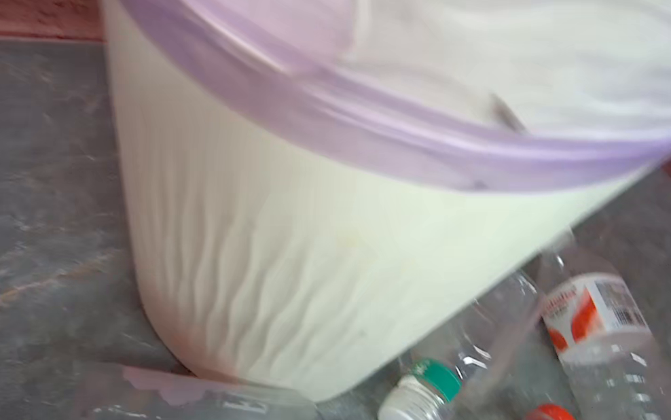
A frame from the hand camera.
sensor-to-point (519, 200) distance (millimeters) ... 139
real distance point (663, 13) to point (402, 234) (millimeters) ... 78
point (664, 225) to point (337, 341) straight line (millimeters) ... 557
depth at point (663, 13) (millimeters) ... 96
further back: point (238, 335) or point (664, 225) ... point (664, 225)
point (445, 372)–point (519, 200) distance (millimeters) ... 207
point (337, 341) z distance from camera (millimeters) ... 217
